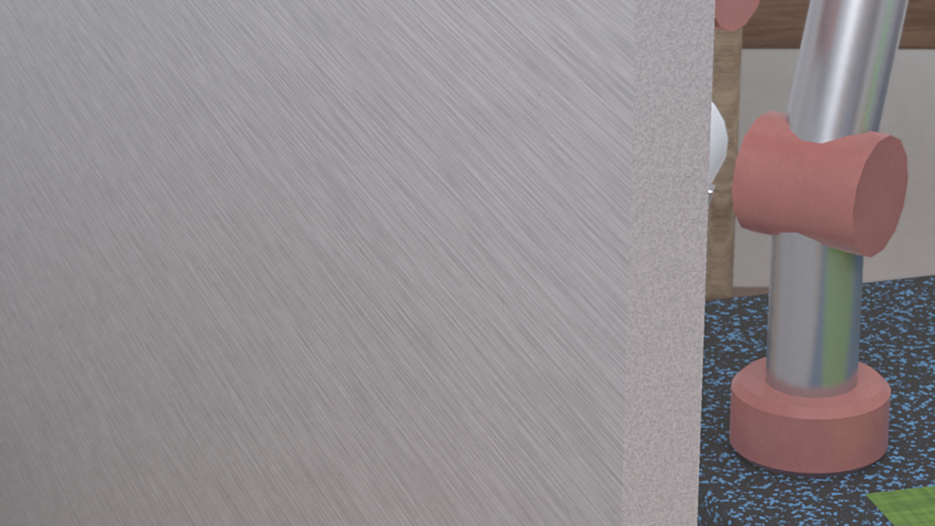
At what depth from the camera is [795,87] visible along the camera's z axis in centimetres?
169.1

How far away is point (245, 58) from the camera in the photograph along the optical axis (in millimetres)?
1237

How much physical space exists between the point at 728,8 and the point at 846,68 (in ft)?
0.23

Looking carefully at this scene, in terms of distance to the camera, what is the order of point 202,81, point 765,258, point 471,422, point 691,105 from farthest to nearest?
point 765,258 → point 202,81 → point 471,422 → point 691,105

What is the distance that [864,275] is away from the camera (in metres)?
4.29

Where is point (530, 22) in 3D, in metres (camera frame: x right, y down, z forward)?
(0.016, -0.061, 0.941)

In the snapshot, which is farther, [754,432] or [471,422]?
[754,432]

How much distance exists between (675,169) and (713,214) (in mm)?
2318

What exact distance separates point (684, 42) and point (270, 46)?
350mm

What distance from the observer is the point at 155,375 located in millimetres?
1430

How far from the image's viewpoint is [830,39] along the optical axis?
1.68 meters

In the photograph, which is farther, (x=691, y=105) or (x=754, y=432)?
(x=754, y=432)

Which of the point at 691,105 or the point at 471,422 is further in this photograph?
the point at 471,422

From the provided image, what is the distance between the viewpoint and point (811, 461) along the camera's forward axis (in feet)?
5.60

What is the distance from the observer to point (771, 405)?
1707 mm

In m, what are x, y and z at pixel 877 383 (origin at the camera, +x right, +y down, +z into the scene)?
(0.191, 0.056, 1.729)

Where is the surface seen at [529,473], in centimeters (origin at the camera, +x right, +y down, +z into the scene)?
(1.7, 5.6, 98.1)

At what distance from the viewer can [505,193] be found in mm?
976

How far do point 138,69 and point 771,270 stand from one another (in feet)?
1.35

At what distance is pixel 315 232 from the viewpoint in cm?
117.1

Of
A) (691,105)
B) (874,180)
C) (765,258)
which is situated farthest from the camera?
(765,258)

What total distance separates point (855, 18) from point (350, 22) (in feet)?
1.99

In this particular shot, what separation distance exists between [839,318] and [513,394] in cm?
73.0
